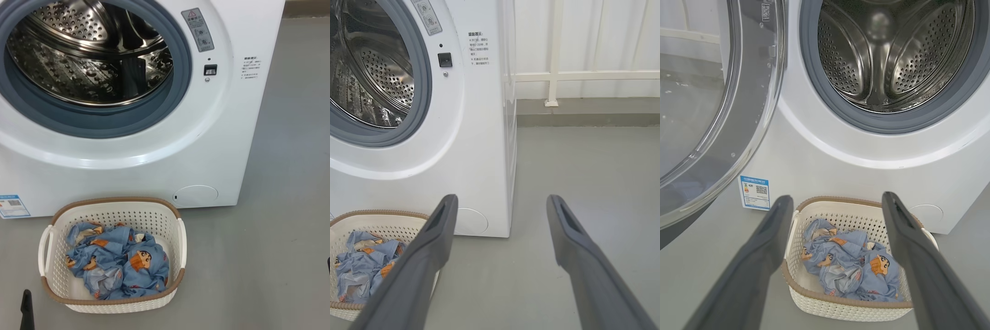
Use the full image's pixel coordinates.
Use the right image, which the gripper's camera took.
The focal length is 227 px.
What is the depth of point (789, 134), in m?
0.438
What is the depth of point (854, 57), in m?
0.653
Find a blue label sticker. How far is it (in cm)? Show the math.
Pixel: (756, 192)
Edge pixels: (741, 193), (769, 192)
Apparent size = √((769 - 741)² + (193 - 192)²) = 28 px
True size ≈ 6.8 cm
Distance from the camera = focal length · true size / apparent size = 227 · 6.8 / 28 = 55.1 cm
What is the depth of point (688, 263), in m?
0.463
